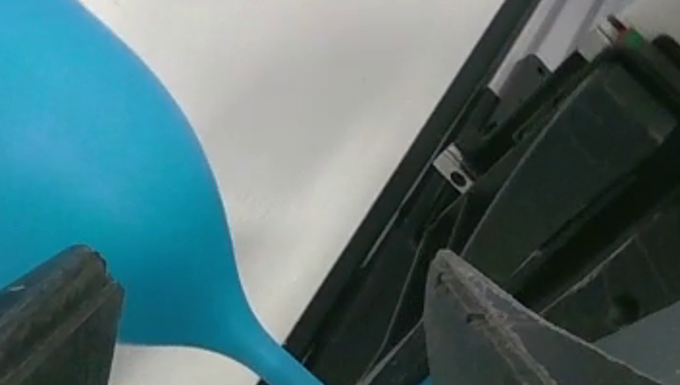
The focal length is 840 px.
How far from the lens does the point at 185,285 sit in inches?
8.01

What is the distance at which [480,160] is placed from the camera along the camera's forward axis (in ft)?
0.911

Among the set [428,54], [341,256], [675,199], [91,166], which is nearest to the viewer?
[91,166]

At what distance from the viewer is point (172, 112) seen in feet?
0.697

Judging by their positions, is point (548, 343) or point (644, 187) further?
point (644, 187)

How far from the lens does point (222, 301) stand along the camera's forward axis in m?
0.212

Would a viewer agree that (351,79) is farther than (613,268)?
Yes

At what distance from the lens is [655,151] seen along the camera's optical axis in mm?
213

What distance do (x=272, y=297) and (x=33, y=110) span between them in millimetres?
266

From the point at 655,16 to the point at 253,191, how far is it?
0.904ft

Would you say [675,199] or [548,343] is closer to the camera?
[548,343]

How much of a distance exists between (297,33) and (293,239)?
13.1 cm

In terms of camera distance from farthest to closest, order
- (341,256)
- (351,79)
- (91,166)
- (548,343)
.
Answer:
1. (351,79)
2. (341,256)
3. (91,166)
4. (548,343)

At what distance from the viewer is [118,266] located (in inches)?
7.64

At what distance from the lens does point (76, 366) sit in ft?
0.407

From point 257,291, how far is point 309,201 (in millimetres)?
65

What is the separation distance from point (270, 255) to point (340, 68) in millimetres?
136

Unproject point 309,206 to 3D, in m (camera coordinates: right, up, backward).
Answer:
(-0.018, -0.008, -0.470)

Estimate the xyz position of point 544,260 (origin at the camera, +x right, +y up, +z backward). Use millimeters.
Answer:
(56, -19, -233)

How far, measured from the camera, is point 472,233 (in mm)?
229

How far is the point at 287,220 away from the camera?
460mm

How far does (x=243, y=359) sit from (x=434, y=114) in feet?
1.172

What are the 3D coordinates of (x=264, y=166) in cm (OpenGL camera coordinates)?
(-4.2, 1.5, -46.1)
